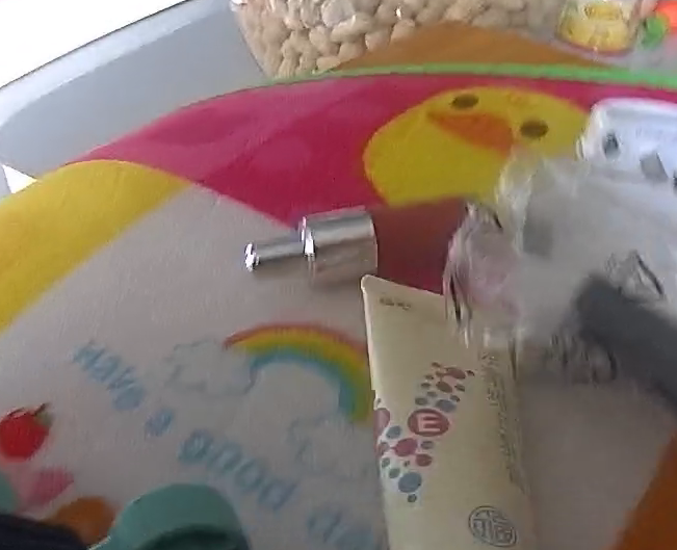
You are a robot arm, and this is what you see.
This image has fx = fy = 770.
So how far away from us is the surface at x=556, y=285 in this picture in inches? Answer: 7.4
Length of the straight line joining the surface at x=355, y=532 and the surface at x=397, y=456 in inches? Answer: 1.7
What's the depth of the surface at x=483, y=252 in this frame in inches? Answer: 7.8
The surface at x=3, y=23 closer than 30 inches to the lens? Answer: no
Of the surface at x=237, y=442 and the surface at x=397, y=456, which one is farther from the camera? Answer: surface at x=237, y=442
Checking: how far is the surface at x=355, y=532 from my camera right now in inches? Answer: 6.9
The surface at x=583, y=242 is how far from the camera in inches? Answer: 7.3
